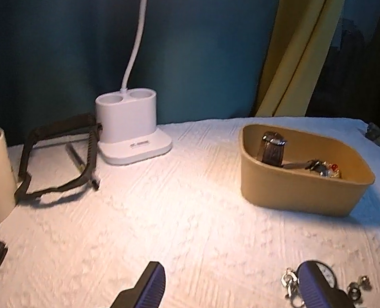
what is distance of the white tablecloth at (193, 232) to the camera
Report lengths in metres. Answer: 0.227 m.
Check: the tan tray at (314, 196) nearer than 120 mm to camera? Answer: Nope.
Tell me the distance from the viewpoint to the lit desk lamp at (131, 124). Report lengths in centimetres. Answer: 35.2 cm.
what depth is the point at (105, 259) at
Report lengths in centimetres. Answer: 19.2 cm.
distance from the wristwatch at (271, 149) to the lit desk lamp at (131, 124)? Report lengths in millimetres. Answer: 202 mm.
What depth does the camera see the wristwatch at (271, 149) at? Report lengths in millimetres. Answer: 247 mm.
